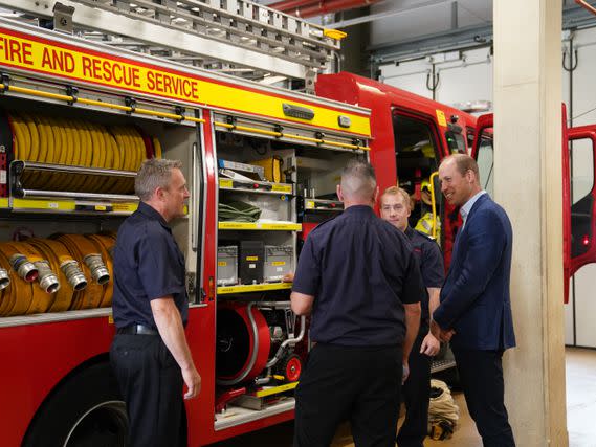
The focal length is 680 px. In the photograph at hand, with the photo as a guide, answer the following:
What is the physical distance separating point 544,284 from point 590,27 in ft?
23.6

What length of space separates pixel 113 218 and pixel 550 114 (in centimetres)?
331

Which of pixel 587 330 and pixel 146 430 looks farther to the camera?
pixel 587 330

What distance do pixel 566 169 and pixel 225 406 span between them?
3536mm

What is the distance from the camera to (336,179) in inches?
244

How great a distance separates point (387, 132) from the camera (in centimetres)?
628

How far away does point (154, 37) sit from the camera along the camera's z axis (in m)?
4.76

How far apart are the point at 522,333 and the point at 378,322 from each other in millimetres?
2232

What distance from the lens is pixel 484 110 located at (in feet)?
30.7

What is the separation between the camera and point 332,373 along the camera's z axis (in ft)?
10.5

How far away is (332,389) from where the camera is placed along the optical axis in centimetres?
320

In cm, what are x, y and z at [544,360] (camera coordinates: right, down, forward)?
(179, 100, 496)

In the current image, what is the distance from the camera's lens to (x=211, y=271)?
4.49 meters

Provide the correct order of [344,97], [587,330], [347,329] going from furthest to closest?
[587,330] → [344,97] → [347,329]

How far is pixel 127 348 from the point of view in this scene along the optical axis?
347 centimetres

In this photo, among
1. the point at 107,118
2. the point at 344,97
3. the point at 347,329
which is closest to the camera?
the point at 347,329

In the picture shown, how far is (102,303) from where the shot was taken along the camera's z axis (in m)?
4.19

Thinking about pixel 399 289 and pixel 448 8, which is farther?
pixel 448 8

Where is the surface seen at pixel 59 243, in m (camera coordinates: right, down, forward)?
(-1.44, 0.12, 4.12)

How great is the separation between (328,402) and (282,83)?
12.6ft

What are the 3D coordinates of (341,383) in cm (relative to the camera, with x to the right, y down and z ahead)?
(21, 75, 320)

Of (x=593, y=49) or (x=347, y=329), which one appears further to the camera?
(x=593, y=49)

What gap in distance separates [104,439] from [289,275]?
73.9 inches
